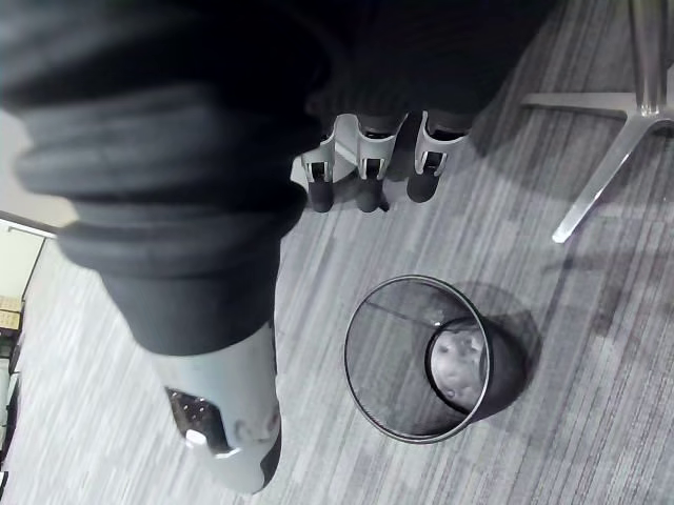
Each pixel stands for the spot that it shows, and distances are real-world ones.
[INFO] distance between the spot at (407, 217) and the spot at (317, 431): 607 mm
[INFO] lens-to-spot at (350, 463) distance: 742 mm
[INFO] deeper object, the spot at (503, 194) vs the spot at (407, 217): The spot at (407, 217)
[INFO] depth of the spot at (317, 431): 827 mm
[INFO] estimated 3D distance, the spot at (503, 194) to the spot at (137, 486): 1846 mm
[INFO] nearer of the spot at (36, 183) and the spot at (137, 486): The spot at (36, 183)
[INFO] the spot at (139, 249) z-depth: 45 mm
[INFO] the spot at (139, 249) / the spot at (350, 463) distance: 845 mm
